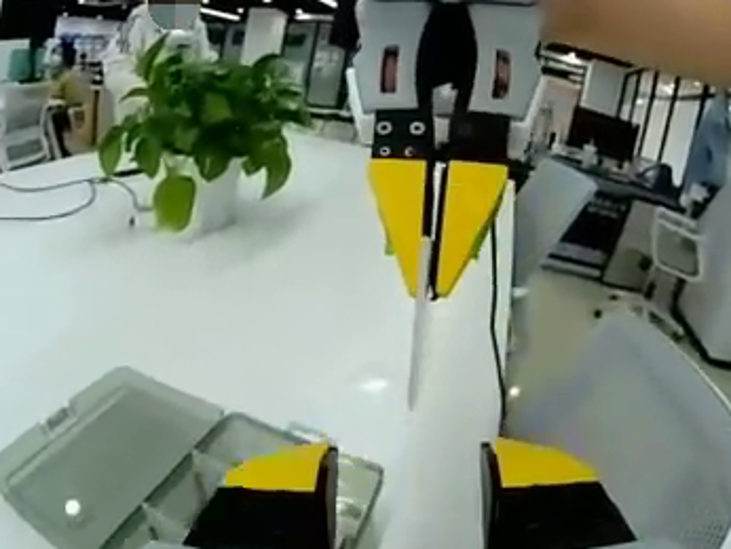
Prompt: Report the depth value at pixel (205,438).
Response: 0.271 meters

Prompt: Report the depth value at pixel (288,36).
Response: 4.784 meters

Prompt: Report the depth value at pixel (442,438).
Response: 0.364 meters

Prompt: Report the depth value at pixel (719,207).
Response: 2.023 meters

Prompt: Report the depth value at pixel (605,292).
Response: 2.649 meters

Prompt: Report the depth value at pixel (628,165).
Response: 2.869 meters

